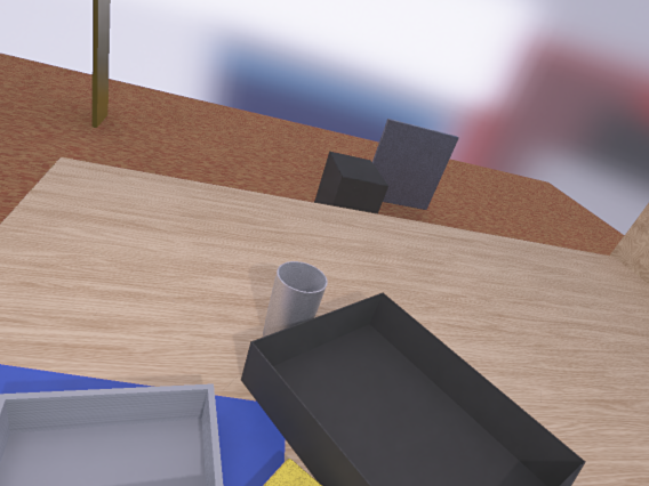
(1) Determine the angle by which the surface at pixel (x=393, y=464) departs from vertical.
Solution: 90°
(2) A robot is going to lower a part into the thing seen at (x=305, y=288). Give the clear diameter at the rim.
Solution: 6 centimeters
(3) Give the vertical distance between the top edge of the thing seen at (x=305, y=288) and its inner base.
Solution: 10 centimeters
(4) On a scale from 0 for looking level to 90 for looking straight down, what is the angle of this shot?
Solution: 29°
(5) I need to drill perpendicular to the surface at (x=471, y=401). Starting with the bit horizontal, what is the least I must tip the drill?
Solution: 0°
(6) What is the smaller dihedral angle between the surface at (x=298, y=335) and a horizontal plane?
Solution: 90°
